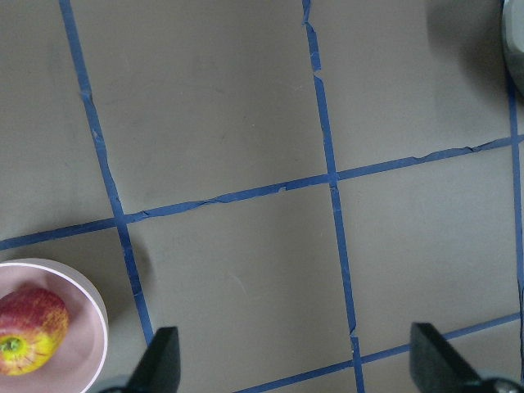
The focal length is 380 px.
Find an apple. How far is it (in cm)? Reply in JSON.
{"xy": [33, 313], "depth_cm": 34.2}
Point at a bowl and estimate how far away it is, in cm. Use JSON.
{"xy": [74, 368], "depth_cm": 39.9}
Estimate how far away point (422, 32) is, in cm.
41.6
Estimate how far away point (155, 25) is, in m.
0.370
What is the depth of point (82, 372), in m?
0.386
